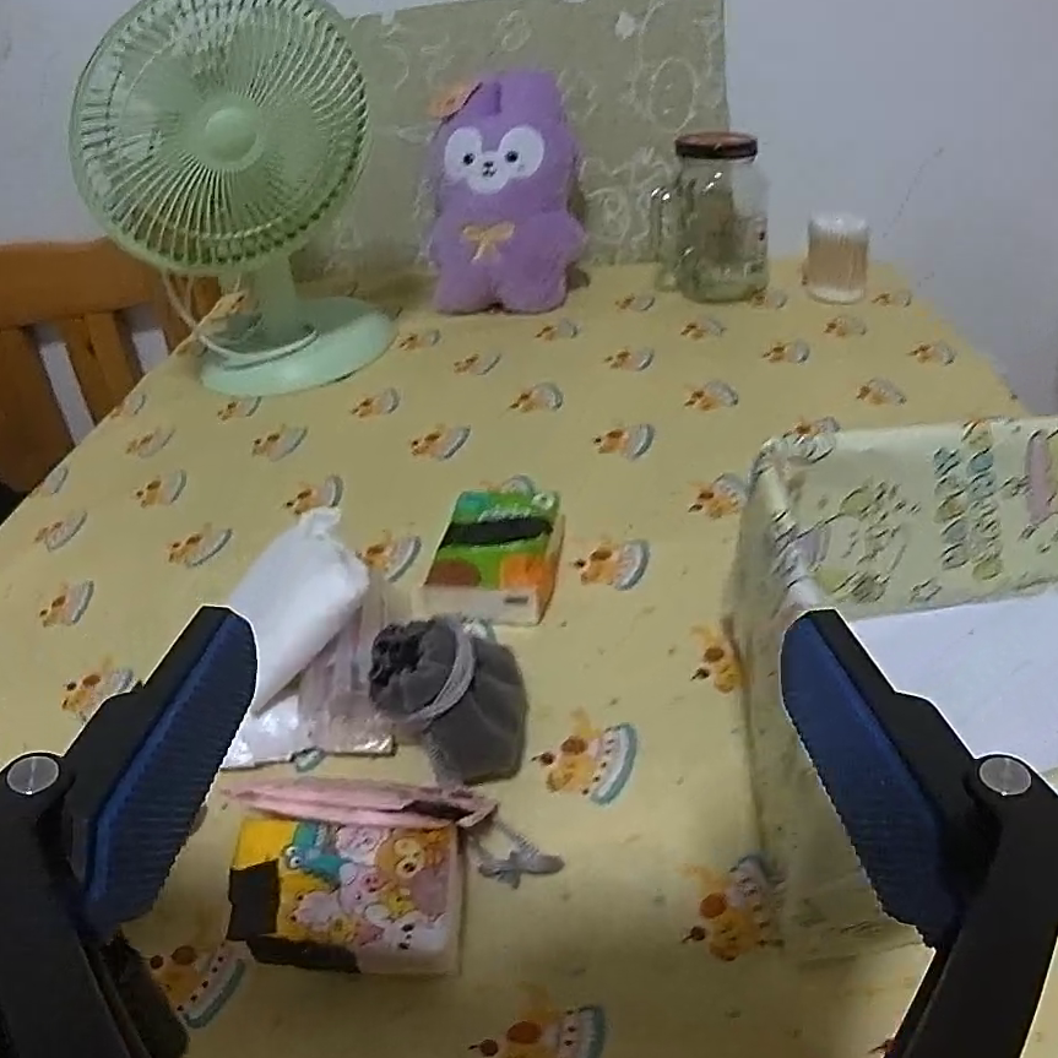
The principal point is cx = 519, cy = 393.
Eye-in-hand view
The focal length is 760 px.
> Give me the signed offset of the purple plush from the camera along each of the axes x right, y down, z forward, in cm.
(-0.9, -14.7, 63.3)
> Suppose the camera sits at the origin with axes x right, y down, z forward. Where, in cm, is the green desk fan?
(-19.1, -19.6, 43.1)
